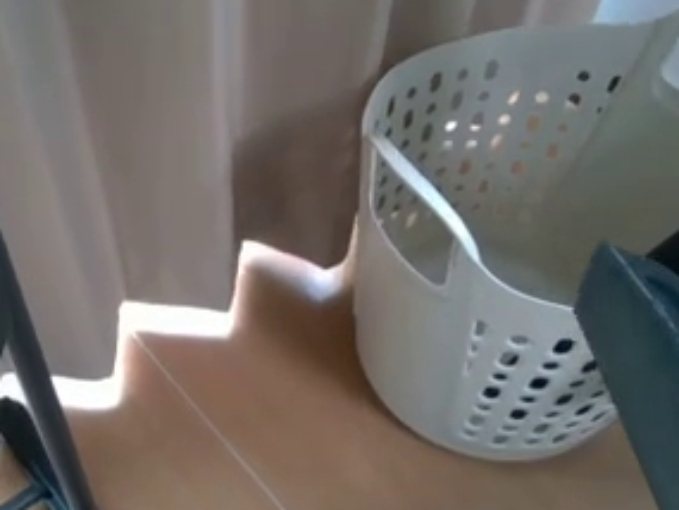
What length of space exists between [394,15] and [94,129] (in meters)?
0.35

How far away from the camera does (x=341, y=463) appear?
87.2cm

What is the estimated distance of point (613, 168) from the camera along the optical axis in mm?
951

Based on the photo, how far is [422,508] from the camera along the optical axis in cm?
84.5

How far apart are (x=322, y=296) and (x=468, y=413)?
307 millimetres

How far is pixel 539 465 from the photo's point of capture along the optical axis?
35.40 inches

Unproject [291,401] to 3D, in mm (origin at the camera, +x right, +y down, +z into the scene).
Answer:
(-59, 173, 919)

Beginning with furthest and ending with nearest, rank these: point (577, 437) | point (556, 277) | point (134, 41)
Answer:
point (556, 277)
point (577, 437)
point (134, 41)

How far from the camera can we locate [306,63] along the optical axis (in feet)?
2.69

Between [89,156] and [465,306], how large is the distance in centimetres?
39.3

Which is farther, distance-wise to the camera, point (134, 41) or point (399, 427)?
point (399, 427)

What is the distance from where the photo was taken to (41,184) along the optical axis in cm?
63.7

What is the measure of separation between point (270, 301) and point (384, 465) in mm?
268

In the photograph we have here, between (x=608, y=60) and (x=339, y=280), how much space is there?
40.9cm

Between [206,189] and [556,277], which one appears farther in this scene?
[556,277]

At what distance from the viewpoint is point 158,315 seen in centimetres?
98.4

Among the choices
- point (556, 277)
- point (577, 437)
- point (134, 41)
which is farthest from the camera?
point (556, 277)

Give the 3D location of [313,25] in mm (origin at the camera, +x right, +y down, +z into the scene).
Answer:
(-30, -227, 791)

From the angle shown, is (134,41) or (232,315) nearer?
(134,41)

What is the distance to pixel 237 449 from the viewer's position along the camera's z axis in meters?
0.87

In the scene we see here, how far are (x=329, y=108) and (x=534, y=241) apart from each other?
1.162 ft

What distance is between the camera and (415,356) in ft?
2.54

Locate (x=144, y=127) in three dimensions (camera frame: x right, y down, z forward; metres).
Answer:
(-0.190, -0.123, 0.745)
